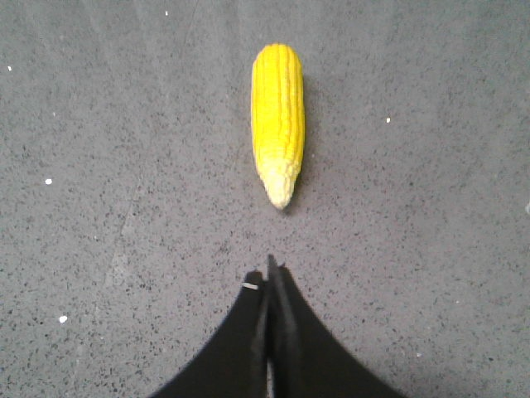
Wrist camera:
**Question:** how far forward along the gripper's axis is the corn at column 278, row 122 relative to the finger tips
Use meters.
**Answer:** 0.241 m forward.

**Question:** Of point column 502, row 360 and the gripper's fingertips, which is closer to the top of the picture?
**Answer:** The gripper's fingertips.

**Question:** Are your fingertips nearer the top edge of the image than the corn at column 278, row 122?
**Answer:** No.

